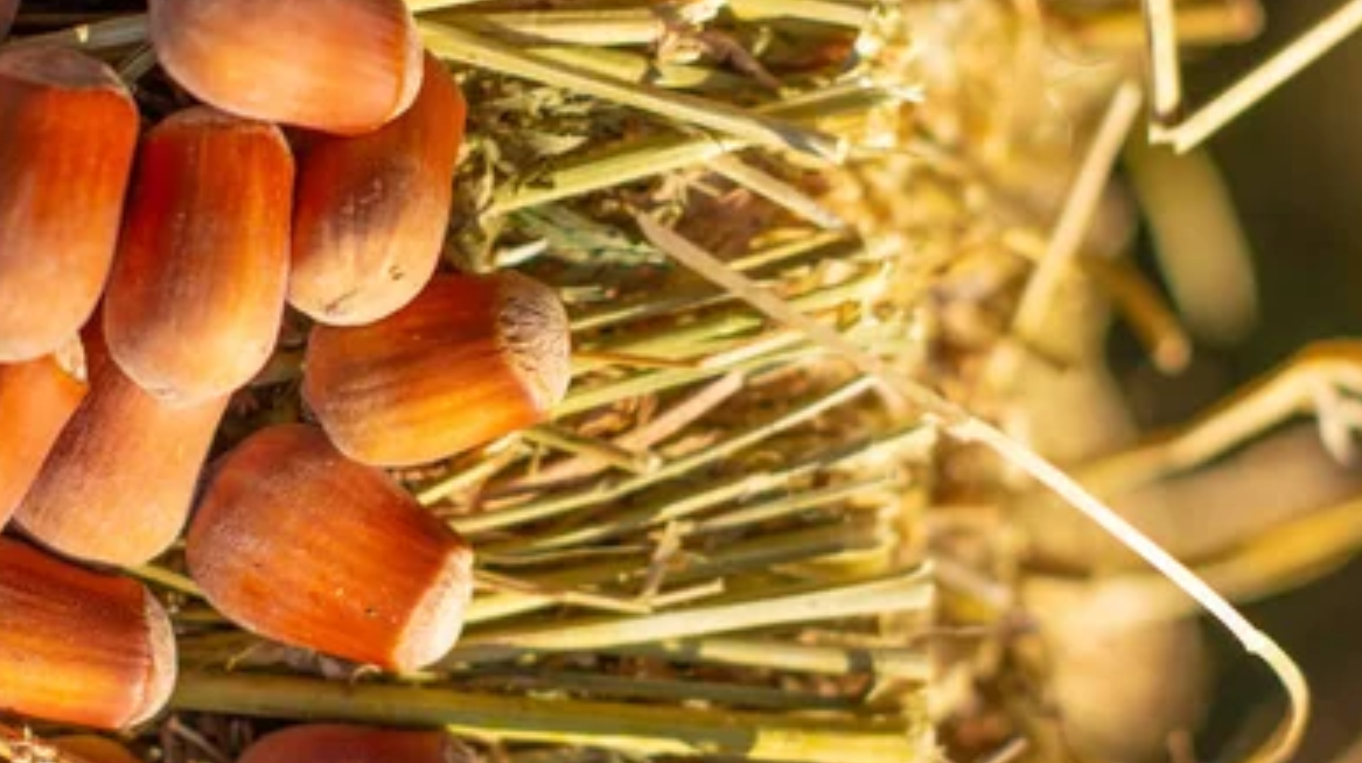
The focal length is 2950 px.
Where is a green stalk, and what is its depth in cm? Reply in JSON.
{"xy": [565, 722], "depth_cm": 23.2}
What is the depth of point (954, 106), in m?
0.265
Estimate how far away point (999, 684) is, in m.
0.271
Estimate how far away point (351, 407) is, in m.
0.215
